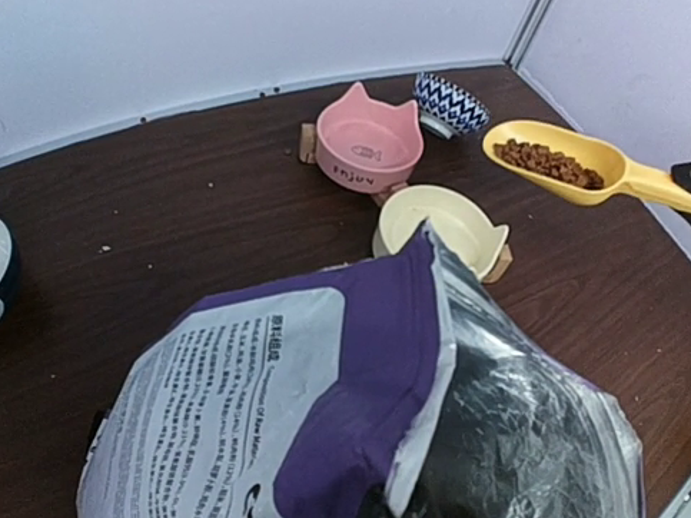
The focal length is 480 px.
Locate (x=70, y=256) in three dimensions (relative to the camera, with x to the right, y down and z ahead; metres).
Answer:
(-0.282, -0.002, 0.441)

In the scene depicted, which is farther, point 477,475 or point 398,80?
point 398,80

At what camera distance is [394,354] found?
5.35 inches

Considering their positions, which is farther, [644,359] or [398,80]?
[398,80]

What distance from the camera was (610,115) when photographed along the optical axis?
28.91 inches

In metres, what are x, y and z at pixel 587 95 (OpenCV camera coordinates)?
(0.434, -0.300, 0.762)

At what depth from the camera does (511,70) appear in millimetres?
819

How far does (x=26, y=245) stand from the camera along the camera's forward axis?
0.437 metres

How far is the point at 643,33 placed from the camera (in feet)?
2.039

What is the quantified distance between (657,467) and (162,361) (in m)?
0.505

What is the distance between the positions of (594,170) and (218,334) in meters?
0.327

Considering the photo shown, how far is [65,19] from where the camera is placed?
431 mm

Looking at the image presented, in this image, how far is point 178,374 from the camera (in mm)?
177

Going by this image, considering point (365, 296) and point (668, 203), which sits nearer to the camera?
point (365, 296)

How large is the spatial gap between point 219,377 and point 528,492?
0.362ft

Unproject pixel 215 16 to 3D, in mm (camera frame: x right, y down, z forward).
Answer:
(-167, -298, 533)

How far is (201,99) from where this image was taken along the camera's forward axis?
24.52 inches

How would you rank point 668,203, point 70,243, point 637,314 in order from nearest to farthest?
point 668,203 → point 70,243 → point 637,314

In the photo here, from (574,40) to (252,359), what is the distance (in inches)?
33.30

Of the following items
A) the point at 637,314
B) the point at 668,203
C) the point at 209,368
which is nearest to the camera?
the point at 209,368

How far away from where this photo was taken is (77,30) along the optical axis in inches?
17.75

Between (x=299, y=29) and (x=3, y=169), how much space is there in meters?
0.429

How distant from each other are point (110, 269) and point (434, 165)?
1.347 feet
